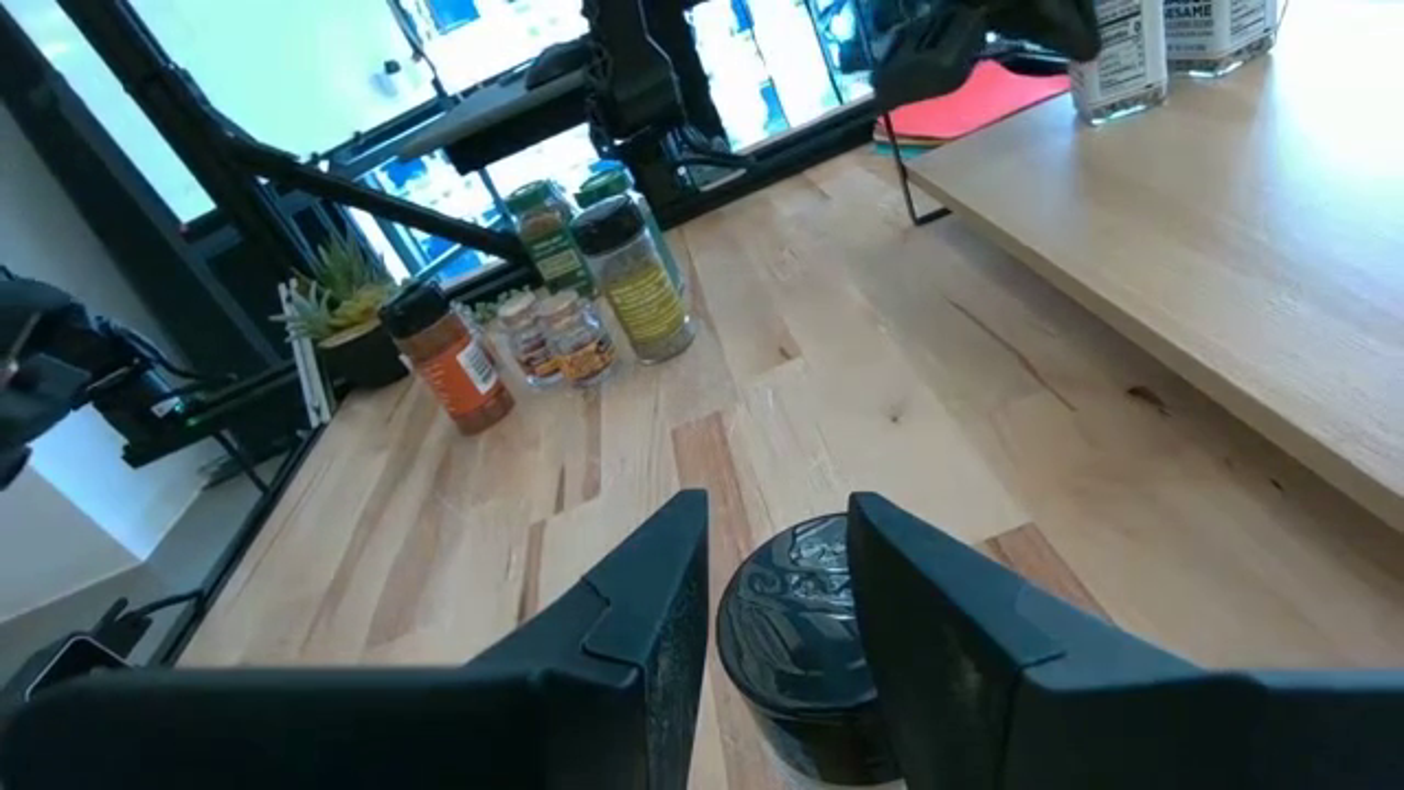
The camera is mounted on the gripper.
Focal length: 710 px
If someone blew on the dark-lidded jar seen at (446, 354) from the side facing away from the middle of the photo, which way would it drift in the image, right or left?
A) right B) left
A
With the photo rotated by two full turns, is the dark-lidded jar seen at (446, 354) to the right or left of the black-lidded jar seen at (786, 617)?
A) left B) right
A
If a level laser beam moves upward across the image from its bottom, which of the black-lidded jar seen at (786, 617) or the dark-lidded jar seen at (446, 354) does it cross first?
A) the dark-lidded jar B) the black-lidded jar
B
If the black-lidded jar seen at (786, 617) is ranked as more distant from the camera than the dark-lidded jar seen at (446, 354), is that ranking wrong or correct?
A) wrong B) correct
A
